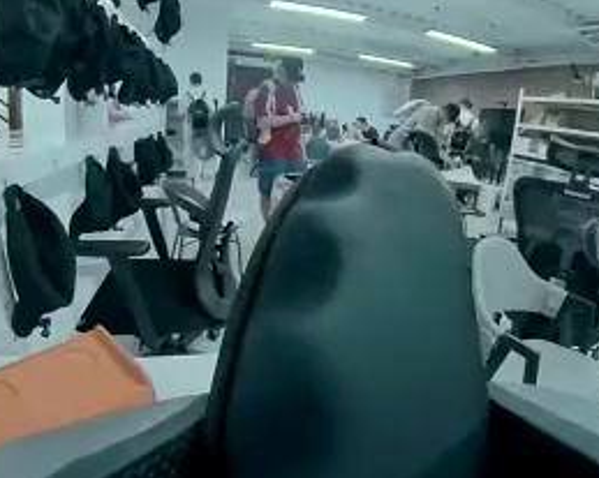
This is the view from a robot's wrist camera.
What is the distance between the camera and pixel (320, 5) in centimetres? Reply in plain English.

Approximately 368.2 cm.

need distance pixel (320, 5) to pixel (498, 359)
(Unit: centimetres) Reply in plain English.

Around 423.0 cm, point to point.

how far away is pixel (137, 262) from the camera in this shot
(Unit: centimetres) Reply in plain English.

About 149.4 cm.

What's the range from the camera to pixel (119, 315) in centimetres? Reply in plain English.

Roughly 111.7 cm from the viewpoint.

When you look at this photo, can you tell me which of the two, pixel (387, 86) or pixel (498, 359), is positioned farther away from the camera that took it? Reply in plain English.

Pixel (387, 86) is the farther one.

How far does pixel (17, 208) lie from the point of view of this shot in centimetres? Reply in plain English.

50.5 cm from the camera.

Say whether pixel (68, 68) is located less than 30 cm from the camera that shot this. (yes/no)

No.

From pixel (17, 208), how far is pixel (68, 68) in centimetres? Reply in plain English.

It's about 31.1 cm.

